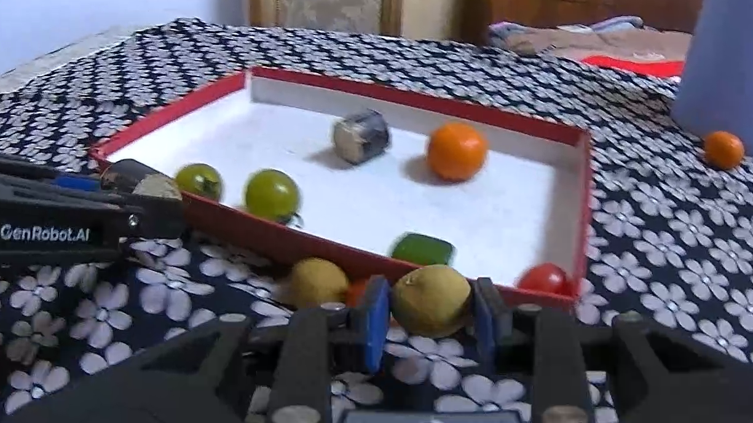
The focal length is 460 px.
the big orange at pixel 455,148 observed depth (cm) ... 31.2
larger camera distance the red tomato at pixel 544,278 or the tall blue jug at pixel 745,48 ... tall blue jug
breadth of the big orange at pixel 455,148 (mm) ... 41
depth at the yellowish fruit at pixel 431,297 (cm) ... 13.6
